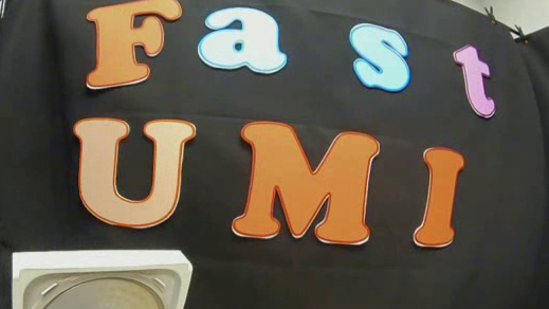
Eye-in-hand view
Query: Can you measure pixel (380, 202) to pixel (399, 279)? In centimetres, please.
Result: approx. 26.2 centimetres
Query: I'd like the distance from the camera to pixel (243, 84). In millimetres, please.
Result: approx. 874 millimetres
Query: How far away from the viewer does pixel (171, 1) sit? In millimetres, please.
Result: approx. 876 millimetres
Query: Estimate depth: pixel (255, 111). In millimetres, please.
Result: approx. 868 millimetres
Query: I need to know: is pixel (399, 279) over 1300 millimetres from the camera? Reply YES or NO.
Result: NO
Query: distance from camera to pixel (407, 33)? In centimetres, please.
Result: approx. 100.3 centimetres
